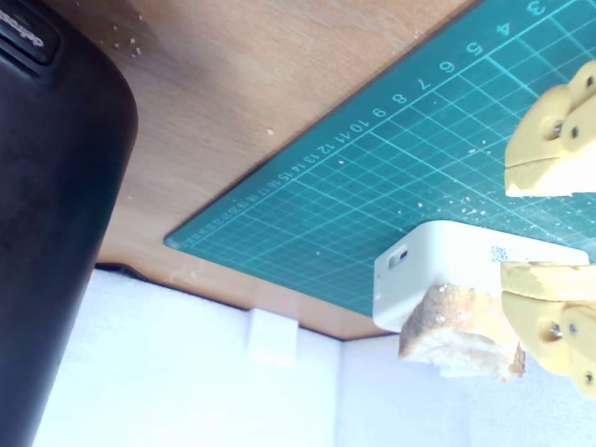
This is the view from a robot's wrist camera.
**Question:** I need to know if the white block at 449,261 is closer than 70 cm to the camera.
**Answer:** Yes

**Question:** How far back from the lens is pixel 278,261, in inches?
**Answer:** Roughly 18.8 in

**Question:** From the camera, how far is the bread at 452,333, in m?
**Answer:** Roughly 0.333 m

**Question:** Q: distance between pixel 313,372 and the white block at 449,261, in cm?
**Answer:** Roughly 39.8 cm

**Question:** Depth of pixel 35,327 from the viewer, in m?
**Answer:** Roughly 0.160 m

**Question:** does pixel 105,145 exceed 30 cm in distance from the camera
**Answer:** No

